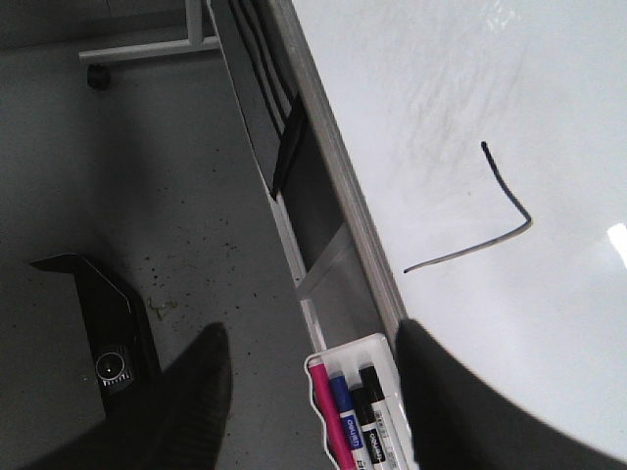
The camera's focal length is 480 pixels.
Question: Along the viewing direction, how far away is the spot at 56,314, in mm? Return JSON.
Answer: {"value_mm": 777}

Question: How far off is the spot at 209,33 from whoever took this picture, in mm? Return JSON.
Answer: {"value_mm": 1256}

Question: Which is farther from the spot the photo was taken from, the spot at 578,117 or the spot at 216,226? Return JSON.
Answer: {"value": "spot at 216,226"}

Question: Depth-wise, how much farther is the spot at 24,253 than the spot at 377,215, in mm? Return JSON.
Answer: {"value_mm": 737}

